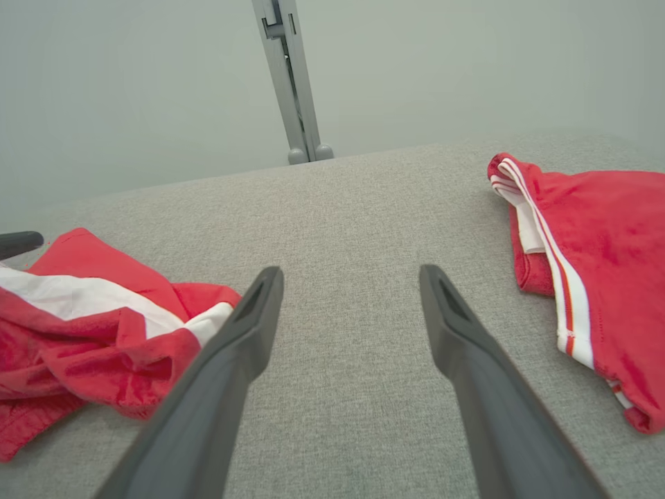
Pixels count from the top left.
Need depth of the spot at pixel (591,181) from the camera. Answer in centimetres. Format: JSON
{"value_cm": 25.9}
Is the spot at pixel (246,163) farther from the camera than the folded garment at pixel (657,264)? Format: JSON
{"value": true}
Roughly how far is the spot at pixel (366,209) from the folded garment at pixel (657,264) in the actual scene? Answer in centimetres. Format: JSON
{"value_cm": 21.8}
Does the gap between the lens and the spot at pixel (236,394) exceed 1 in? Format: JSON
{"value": true}
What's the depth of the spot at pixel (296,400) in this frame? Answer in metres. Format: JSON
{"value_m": 0.201}
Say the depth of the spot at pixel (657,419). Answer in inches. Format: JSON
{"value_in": 6.1}
